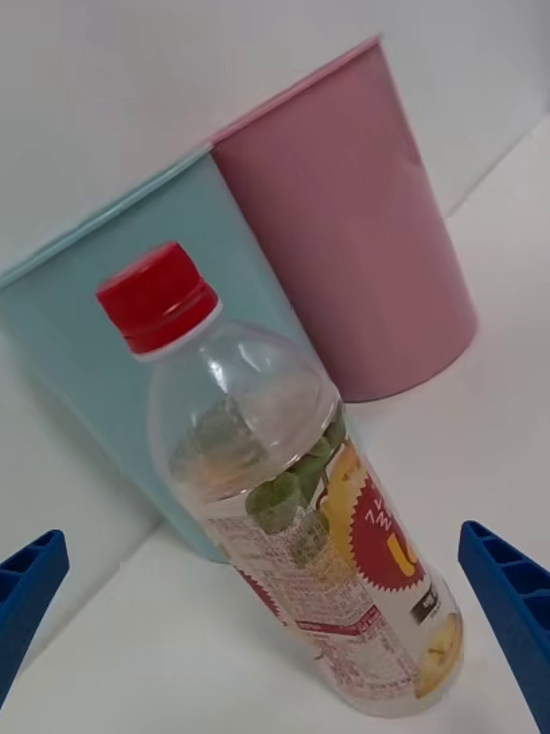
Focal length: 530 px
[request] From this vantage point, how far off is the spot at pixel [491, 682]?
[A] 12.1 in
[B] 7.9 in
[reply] [B]
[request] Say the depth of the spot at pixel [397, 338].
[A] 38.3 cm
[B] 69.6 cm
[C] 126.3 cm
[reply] [A]
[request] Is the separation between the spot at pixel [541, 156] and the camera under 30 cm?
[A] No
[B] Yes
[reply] [A]
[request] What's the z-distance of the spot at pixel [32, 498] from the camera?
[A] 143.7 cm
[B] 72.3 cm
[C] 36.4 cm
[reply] [C]
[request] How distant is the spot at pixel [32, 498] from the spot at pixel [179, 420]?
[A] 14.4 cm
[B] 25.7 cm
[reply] [B]
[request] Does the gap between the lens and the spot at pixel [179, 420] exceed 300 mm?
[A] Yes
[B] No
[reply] [B]
